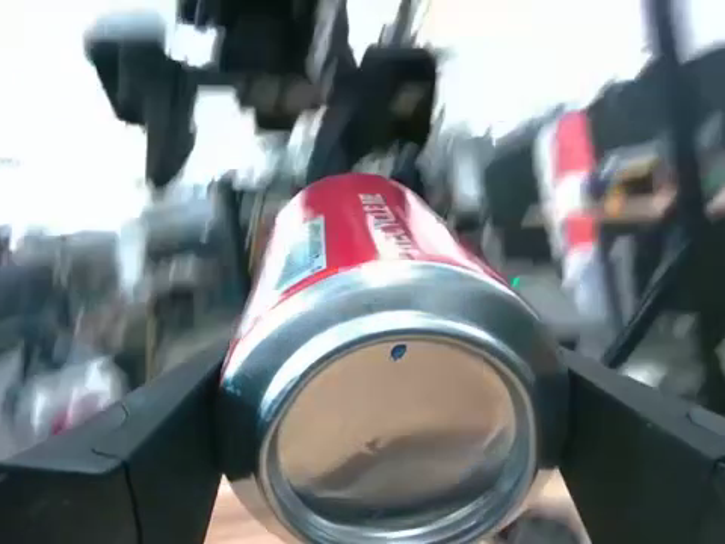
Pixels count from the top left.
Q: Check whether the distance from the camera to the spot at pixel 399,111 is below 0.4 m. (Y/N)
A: Y
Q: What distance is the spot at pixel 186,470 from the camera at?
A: 0.074 m
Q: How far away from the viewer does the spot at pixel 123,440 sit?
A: 0.061 m
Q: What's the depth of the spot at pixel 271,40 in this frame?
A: 0.252 m
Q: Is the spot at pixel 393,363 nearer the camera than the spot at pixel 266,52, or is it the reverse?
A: the spot at pixel 393,363
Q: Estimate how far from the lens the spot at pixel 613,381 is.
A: 0.085 m
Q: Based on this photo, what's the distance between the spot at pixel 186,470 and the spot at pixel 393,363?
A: 0.036 m
